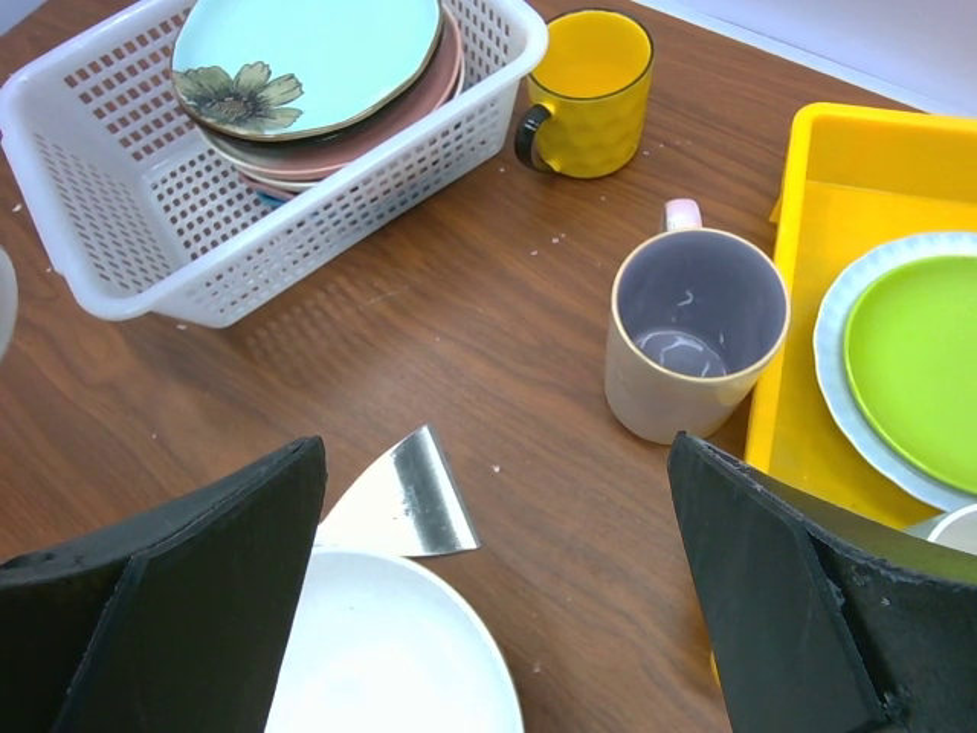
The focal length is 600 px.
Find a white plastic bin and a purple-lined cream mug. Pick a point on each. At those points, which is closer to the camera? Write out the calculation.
White plastic bin: at (150, 225), depth ≈ 49.2 cm
Purple-lined cream mug: at (699, 304), depth ≈ 35.0 cm
Depths: 35.0 < 49.2
Answer: purple-lined cream mug
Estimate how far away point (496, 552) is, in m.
0.373
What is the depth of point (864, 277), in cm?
37.1
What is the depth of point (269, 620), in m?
0.114
